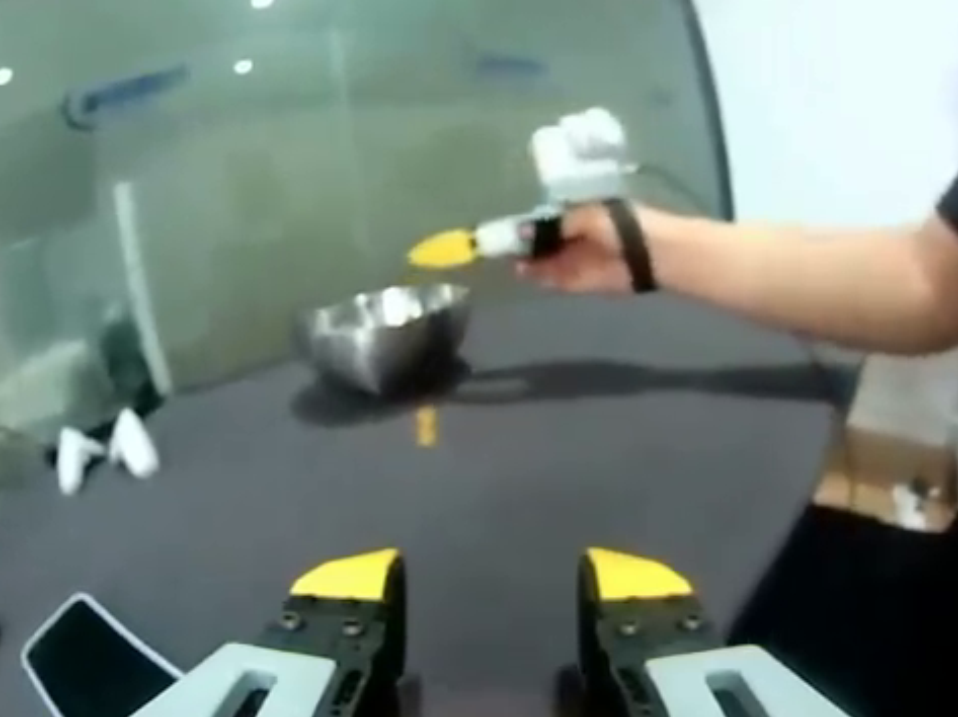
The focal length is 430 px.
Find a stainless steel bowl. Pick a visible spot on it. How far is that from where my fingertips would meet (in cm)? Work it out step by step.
Where the fingertips would meet: at (484, 514), depth ≈ 12.4 cm
Stainless steel bowl: at (383, 343), depth ≈ 37.2 cm
Ahead = object depth - fingertip depth = 37.2 - 12.4 = 24.8 cm
Right of the fingertips ≈ -9.4 cm
Down from the fingertips ≈ -5.5 cm
Total distance = sqrt(ahead^2 + right^2 + down^2) = sqrt(24.8^2 + (-9.4)^2 + (-5.5)^2) = 27.1 cm
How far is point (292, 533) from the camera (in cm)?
23.9
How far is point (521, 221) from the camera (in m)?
0.333
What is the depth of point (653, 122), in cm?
114.8
